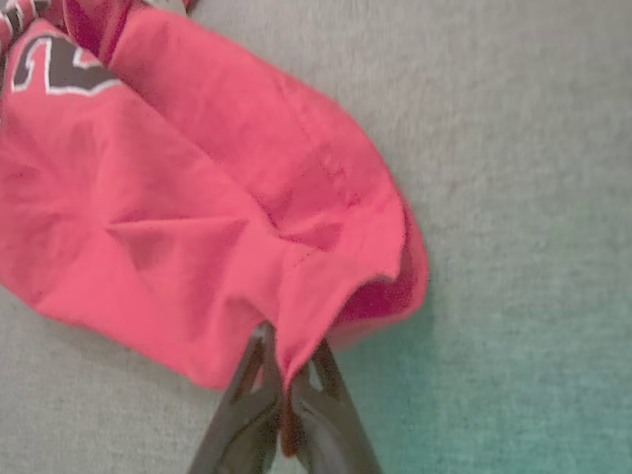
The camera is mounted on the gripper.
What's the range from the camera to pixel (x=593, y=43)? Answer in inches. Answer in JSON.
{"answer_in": 5.7}
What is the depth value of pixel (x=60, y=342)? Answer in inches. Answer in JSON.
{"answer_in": 7.6}
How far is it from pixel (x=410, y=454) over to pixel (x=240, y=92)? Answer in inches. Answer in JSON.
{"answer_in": 5.5}
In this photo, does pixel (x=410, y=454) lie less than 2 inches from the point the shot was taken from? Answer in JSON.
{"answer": false}
